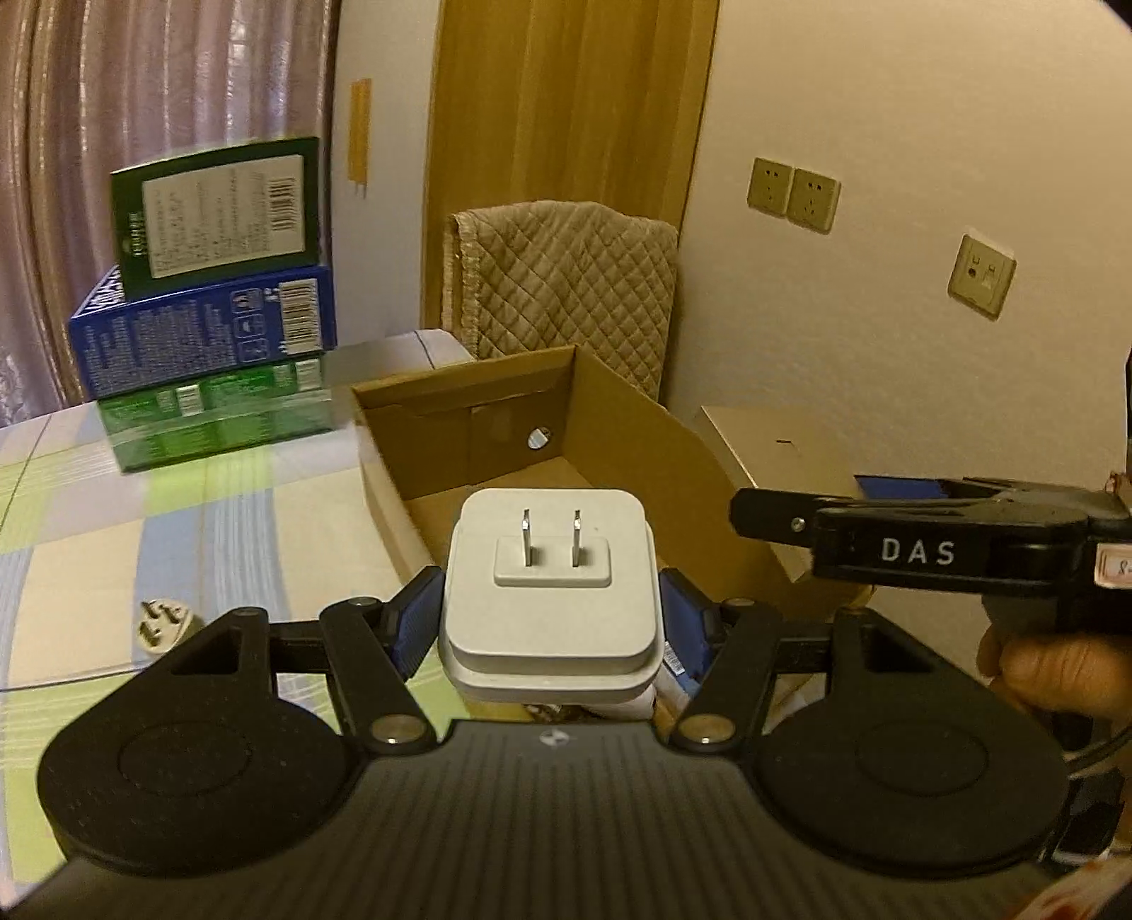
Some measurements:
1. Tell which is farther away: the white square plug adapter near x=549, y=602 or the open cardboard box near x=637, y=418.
I'd go with the open cardboard box.
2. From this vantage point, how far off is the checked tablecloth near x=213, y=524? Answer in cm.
I'd say 41.3 centimetres.
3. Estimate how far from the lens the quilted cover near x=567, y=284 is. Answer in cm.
I'd say 79.2 centimetres.
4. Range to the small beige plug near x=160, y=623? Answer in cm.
It's about 29.9 centimetres away.
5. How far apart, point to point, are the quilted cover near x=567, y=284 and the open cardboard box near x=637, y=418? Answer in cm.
Somewhere around 42.8 centimetres.
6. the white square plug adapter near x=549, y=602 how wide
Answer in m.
Roughly 0.055 metres.
